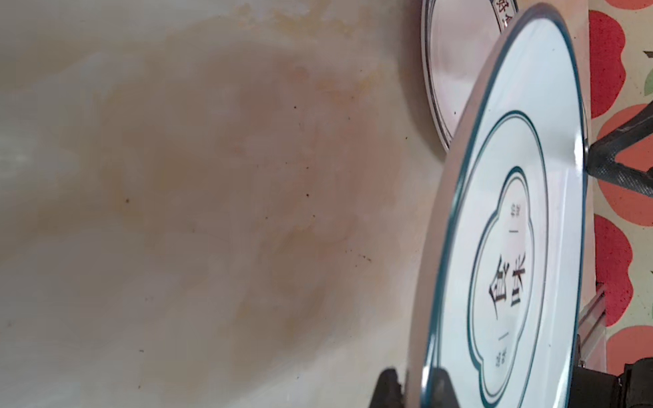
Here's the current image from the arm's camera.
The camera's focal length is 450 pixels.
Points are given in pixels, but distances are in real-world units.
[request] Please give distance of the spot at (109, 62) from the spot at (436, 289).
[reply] Approx. 0.126 m
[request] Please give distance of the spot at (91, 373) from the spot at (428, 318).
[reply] Approx. 0.119 m
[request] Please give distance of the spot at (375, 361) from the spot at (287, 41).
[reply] Approx. 0.164 m
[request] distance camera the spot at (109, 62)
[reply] Approx. 0.153 m
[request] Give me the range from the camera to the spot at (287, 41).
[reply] Approx. 0.202 m
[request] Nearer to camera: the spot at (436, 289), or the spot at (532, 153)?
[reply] The spot at (436, 289)
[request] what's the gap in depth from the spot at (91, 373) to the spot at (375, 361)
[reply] Approx. 0.097 m
